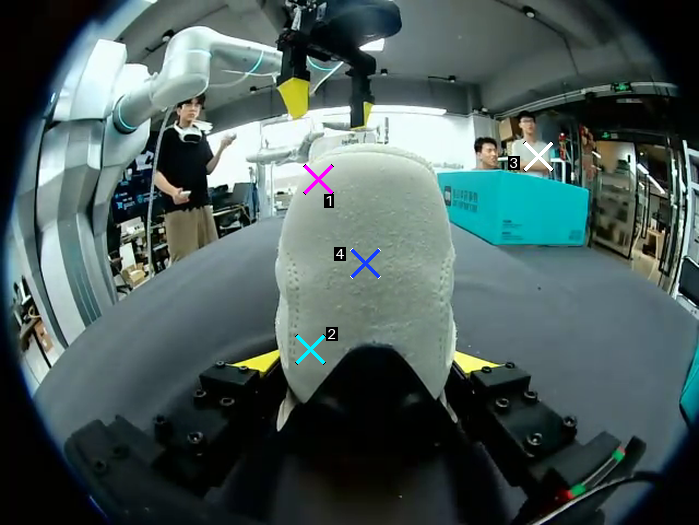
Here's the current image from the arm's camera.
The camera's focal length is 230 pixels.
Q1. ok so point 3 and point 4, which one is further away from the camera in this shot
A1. point 3

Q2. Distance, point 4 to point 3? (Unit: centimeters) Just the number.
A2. 258

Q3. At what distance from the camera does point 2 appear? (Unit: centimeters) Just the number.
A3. 7

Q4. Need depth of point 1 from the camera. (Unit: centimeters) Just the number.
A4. 7

